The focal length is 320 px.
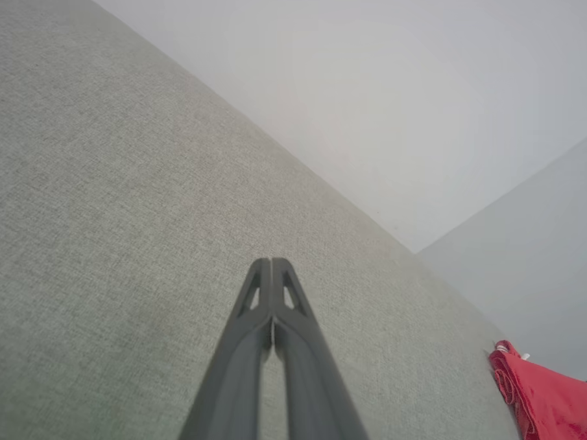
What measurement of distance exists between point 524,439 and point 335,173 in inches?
21.14

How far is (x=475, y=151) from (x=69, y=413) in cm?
74.1

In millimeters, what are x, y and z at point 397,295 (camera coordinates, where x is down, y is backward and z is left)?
(84, -363, -116)

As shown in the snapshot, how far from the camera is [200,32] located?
55.8cm

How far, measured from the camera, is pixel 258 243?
0.257 m

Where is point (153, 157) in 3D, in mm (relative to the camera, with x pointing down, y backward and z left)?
(-49, -239, 110)

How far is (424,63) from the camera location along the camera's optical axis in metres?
0.562

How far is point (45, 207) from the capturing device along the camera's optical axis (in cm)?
16.4

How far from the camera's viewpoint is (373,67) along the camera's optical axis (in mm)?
577

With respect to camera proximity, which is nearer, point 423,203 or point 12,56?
point 12,56

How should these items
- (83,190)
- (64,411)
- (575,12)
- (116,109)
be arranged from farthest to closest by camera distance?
1. (575,12)
2. (116,109)
3. (83,190)
4. (64,411)

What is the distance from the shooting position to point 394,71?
1.896 ft

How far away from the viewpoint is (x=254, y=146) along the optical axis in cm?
37.0

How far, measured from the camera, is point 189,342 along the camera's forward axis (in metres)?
0.176

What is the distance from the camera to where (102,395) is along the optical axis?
0.137 m

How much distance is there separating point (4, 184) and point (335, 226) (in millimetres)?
294

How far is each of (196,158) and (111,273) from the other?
0.452 ft

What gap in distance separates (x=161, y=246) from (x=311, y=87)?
502 millimetres

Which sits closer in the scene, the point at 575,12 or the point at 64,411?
the point at 64,411

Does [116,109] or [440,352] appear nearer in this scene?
[116,109]

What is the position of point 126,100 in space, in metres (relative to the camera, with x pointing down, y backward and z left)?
(-0.106, -0.264, 0.148)

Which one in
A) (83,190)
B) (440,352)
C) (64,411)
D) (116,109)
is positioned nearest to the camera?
(64,411)

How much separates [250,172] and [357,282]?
6.11 inches
